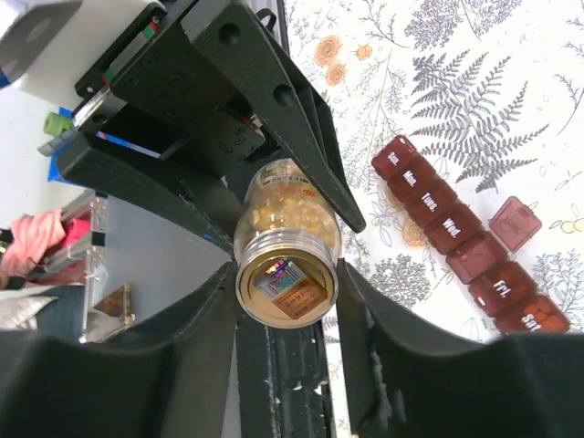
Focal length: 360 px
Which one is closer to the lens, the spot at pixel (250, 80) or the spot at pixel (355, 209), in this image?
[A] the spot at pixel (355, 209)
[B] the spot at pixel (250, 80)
[B]
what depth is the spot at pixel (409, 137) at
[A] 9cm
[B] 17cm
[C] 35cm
[C]
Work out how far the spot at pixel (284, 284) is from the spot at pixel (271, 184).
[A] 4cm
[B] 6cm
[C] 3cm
[B]
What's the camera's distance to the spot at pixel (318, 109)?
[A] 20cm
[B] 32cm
[A]
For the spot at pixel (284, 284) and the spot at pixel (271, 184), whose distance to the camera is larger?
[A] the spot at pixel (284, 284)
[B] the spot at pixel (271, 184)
[B]
